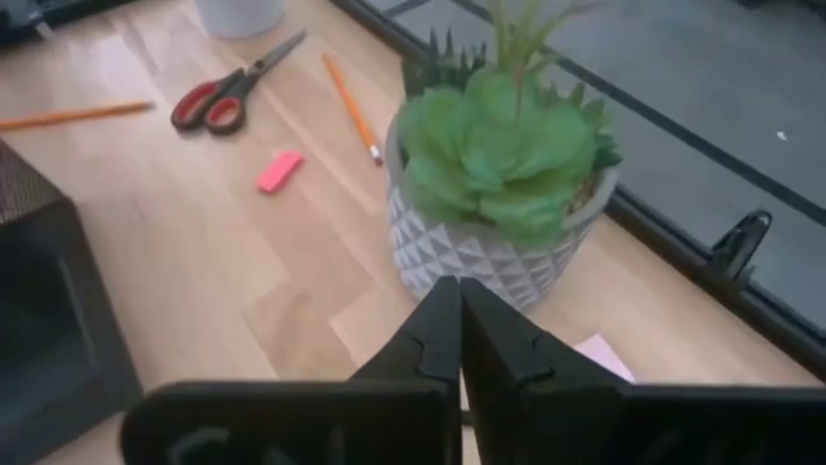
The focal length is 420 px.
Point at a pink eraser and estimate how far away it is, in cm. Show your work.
Pixel: (282, 167)
Edges: (262, 188), (296, 152)
Size in pixels = √((296 − 262)² + (188 − 152)²) = 50 px
True size ≈ 4.7 cm
Distance = focal length × true size / size in pixels = 420 × 4.7 / 50 = 39.5 cm
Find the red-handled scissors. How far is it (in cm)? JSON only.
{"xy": [211, 107], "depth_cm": 41.5}
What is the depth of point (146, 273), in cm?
32.5
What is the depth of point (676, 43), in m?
1.881
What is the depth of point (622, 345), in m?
0.303
